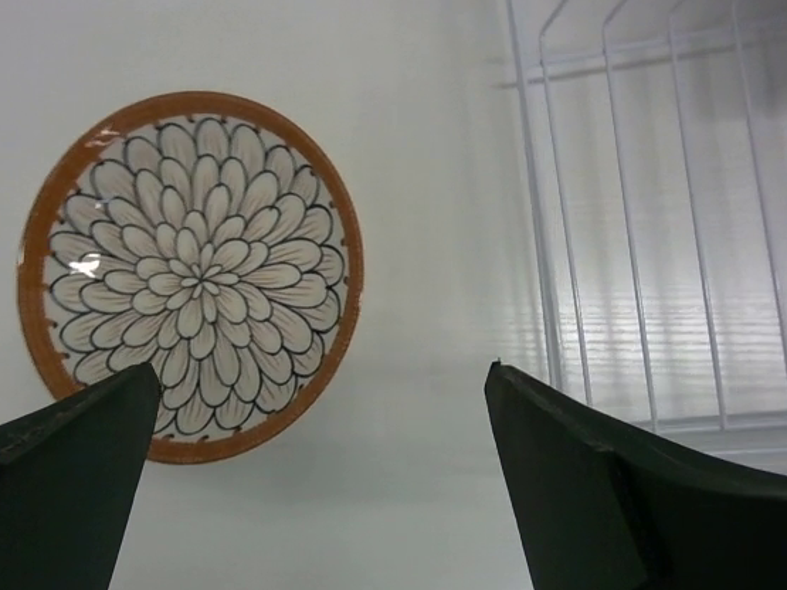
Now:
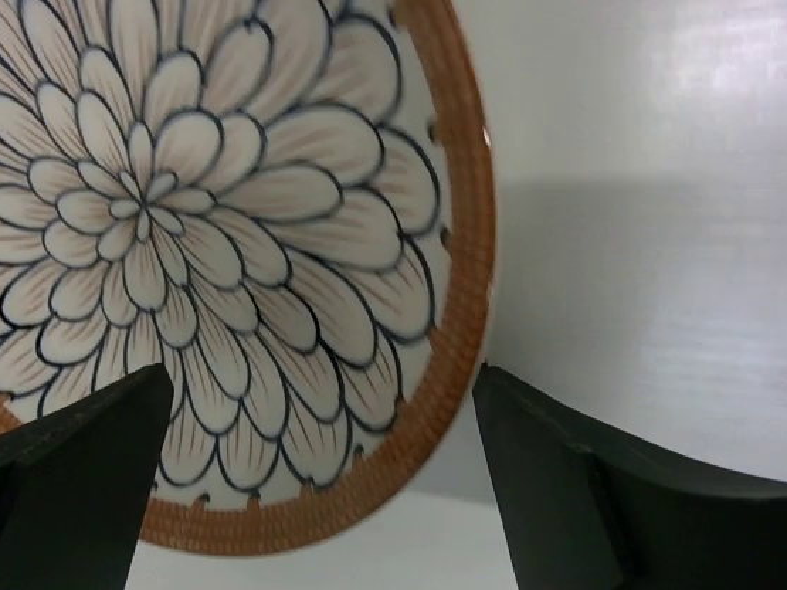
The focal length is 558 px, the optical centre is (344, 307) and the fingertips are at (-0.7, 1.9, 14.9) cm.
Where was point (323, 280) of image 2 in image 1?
[287, 316]
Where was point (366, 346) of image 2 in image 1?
[307, 342]
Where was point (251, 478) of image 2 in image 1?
[236, 422]
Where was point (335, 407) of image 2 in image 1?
[288, 375]
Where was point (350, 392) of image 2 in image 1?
[297, 365]
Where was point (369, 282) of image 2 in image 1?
[310, 313]
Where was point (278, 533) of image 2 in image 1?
[253, 439]
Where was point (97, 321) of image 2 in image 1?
[150, 346]
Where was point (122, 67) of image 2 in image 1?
[207, 219]
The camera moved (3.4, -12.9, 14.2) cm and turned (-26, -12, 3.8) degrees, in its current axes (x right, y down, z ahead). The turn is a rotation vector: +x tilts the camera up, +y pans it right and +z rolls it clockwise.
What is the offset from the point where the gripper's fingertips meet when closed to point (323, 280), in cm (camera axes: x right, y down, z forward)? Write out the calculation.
Same point in image 1: (287, 316)
Lens distortion: small
Corrected for the turn = (287, 316) rotated by (26, 12, -3.8) degrees = (398, 45)
Disparity in y = 45 - 280 = -235 px
Pixels from centre = 45 - 307 = -262 px
Depth = (focal length * move down - pixels from centre * move ahead) / disparity = (558 * (-12.9) - (-262) * 14.2) / (-235) = (-7198.2 - (-3720.4)) / (-235) = -3477.8 / (-235) = 14.8 cm
Right of the camera = (x - centre x) * depth / focal length = (323 - 344) * 14.8 / 558 = -0.6 cm
Down from the camera = (y - centre y) * depth / focal length = (280 - 307) * 14.8 / 558 = -0.7 cm
From the fingertips = (right, down, depth) - fingertips = (-0.6, -0.7, 14.8) - (-0.7, 1.9, 14.9) = (0.1, -2.6, -0.1) cm
Would closing now pinch that exact spot? no
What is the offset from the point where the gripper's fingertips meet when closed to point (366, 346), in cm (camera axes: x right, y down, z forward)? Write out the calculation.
Same point in image 1: (307, 342)
Lens distortion: small
Corrected for the turn = (307, 342) rotated by (26, 12, -3.8) degrees = (422, 74)
Disparity in y = 74 - 346 = -272 px
Pixels from centre = 74 - 307 = -233 px
Depth = (focal length * move down - pixels from centre * move ahead) / disparity = (558 * (-12.9) - (-233) * 14.2) / (-272) = (-7198.2 - (-3308.6)) / (-272) = -3889.6 / (-272) = 14.3 cm
Right of the camera = (x - centre x) * depth / focal length = (366 - 344) * 14.3 / 558 = 0.6 cm
Down from the camera = (y - centre y) * depth / focal length = (346 - 307) * 14.3 / 558 = 1.0 cm
From the fingertips = (right, down, depth) - fingertips = (0.6, 1.0, 14.3) - (-0.7, 1.9, 14.9) = (1.3, -0.9, -0.6) cm
Would closing now pinch that exact spot? maybe
